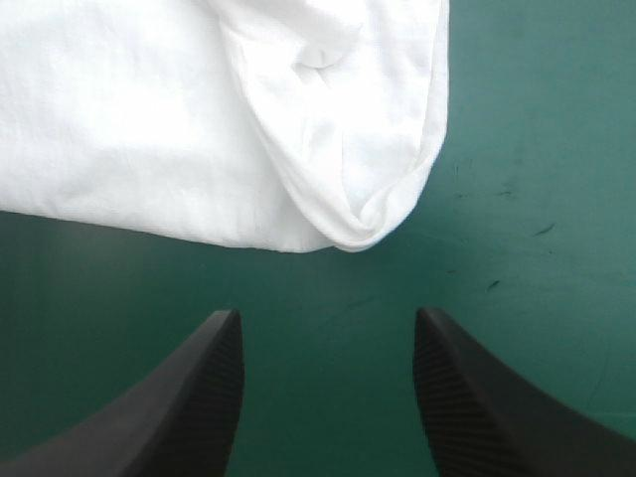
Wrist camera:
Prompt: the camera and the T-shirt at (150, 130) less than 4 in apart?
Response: No.

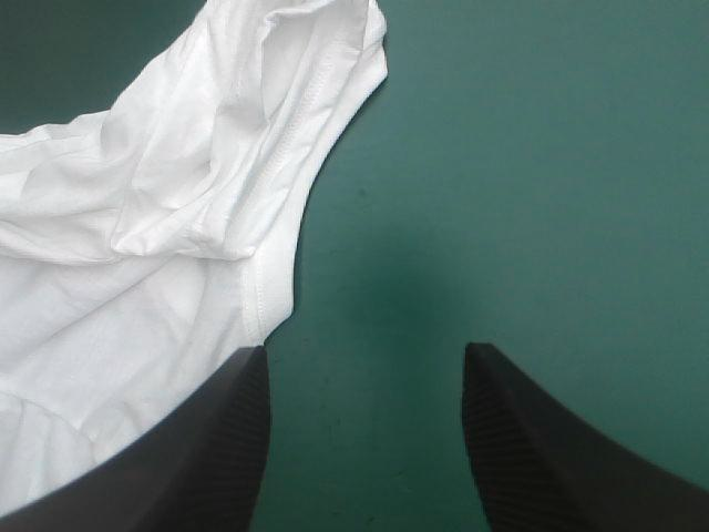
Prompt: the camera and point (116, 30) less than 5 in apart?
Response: No.

